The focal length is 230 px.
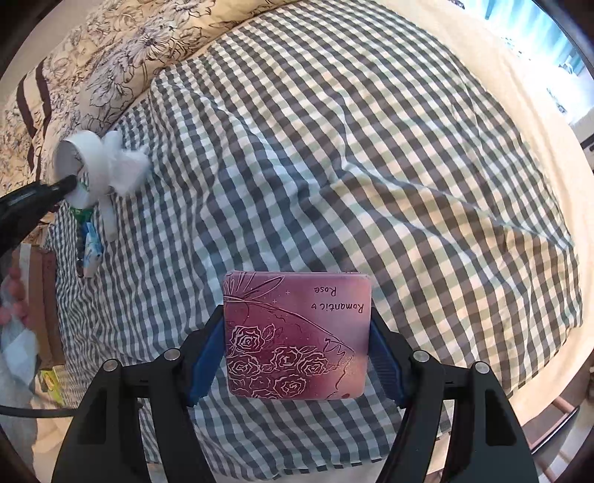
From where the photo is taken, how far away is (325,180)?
16.9 cm

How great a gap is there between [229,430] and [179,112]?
33.5cm

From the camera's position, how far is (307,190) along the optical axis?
0.557 feet

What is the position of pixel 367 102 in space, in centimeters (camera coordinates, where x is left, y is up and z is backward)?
(-5.9, 12.8, -16.5)

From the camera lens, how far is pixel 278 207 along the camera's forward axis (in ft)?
0.554

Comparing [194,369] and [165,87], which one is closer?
[194,369]

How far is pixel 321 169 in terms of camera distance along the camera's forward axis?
0.558 ft

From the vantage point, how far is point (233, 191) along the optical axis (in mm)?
177

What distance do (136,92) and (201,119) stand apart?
21.1 cm

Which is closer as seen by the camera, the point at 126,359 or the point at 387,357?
the point at 387,357

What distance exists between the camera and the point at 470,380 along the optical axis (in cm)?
5.6

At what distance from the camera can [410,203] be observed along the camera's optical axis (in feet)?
0.487

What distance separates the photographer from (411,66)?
15.4 cm

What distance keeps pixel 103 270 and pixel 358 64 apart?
397 millimetres

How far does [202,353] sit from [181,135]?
0.217 metres

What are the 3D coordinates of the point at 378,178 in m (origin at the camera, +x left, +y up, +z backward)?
(-0.058, 0.053, -0.158)

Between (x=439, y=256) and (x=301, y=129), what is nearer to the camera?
(x=439, y=256)
